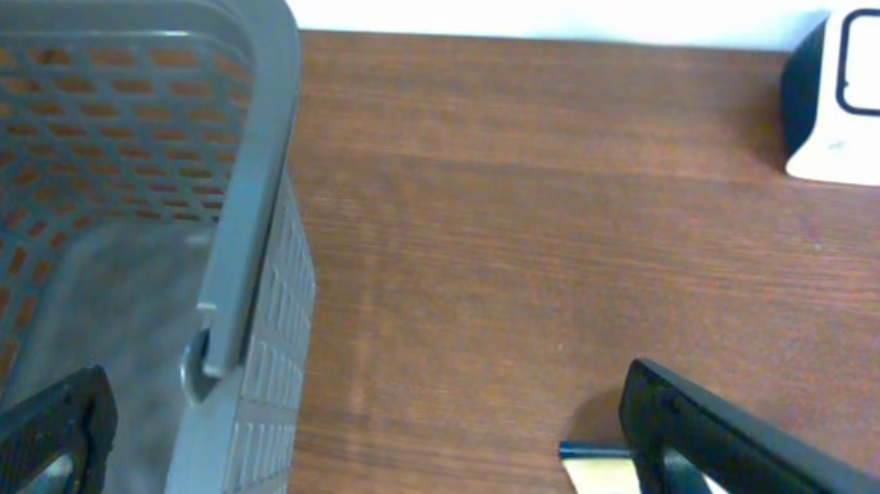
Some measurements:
Q1. What advance is still needed to bring the fingertips level with the grey basket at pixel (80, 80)? (in cm) Reply in plain English.
A1. Roughly 25.9 cm ahead of the tips.

Q2. Tell me whether the grey basket sits left of the fingers.
A2. yes

